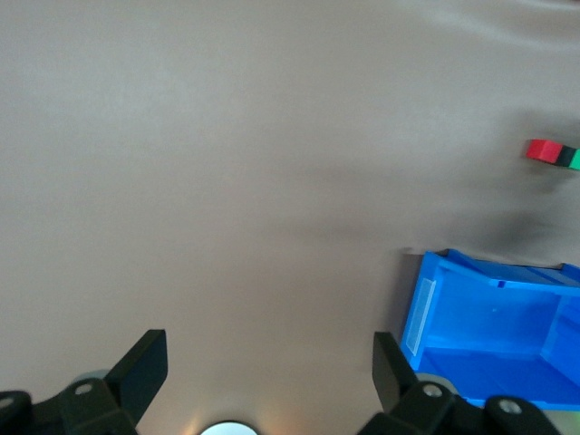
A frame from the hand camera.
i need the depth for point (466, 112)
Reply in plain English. The distance from the camera to point (466, 112) is 64.4 centimetres.
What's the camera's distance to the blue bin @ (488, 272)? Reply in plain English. Along the camera's viewing axis, the blue bin @ (488, 272) is 60.7 centimetres out.
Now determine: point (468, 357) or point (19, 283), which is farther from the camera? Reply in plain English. Between point (468, 357) and point (19, 283), the object deeper in the scene is point (468, 357).
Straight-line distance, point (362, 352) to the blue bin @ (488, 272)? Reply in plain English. Point (362, 352) and the blue bin @ (488, 272) are 30.1 centimetres apart.
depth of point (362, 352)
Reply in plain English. Point (362, 352) has a depth from the camera of 73.6 centimetres.
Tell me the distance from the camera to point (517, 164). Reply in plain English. The picture puts point (517, 164) at a depth of 67.8 centimetres.
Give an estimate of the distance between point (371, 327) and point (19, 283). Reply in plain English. A straight line from point (371, 327) to point (19, 283) would be 67.3 centimetres long.
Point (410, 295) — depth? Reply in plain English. Relative to the camera, point (410, 295) sits at a depth of 71.7 centimetres.
